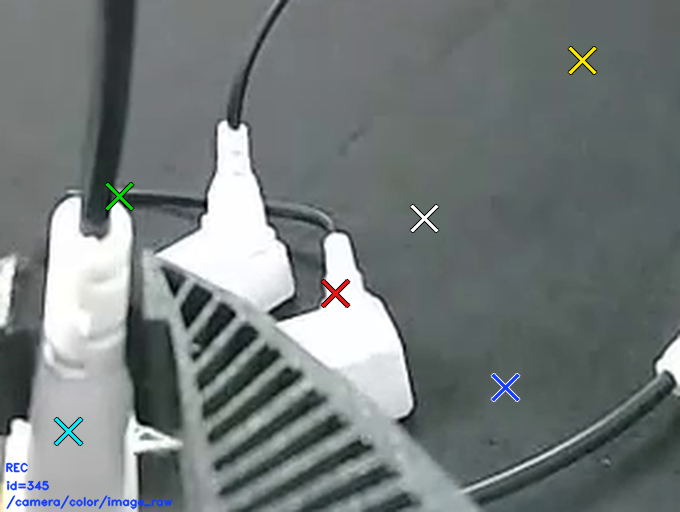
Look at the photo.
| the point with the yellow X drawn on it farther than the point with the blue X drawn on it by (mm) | 126 |
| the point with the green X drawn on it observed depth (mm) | 418 |
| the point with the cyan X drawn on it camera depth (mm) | 122 |
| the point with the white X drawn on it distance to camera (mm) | 378 |
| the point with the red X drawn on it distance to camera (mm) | 317 |
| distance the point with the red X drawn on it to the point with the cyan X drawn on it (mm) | 197 |
